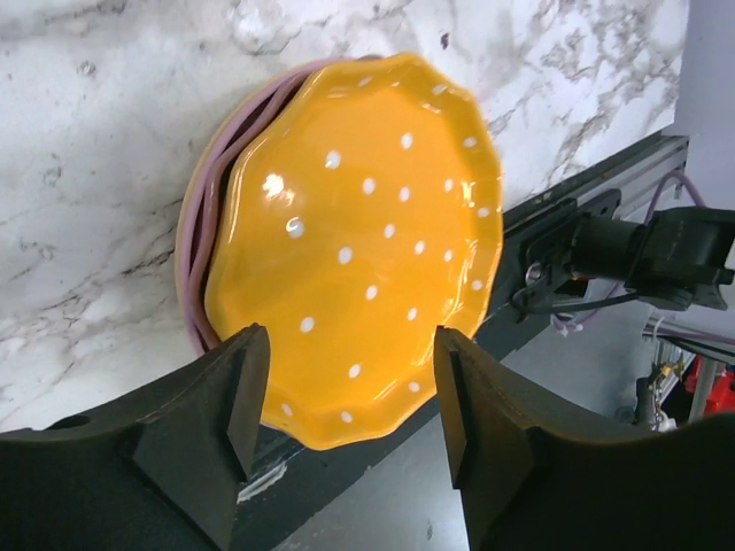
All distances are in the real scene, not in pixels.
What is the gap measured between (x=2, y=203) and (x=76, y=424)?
146mm

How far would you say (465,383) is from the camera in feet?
0.330

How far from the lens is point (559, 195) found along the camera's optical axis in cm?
45.0

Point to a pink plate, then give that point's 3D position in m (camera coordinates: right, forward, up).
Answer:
(198, 230), at (-0.068, 0.175, 0.020)

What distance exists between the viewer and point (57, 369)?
196 millimetres

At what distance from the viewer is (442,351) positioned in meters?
0.132

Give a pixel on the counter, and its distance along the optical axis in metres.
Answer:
(92, 126), 0.182 metres

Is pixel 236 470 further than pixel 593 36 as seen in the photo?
No

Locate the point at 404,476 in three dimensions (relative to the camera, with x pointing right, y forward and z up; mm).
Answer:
(29, 388, -169)

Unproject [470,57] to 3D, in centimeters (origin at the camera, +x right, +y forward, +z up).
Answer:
(7.0, 31.6, 15.8)

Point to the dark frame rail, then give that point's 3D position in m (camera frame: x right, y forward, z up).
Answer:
[526,219], at (0.145, 0.420, 0.057)

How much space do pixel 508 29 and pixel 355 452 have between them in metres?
0.338

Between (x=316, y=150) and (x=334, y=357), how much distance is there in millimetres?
103

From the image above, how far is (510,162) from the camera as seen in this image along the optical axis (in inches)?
14.91

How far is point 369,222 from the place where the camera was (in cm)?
22.8

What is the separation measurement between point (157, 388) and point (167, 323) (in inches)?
5.66

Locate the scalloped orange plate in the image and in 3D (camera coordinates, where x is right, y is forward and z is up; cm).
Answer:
(356, 230), at (-0.7, 22.3, 2.5)

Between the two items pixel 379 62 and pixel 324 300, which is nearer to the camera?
pixel 379 62

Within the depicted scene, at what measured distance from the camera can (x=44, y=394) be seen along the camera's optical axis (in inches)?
7.67

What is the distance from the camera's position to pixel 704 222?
1.221 feet

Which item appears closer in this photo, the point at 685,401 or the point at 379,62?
the point at 379,62
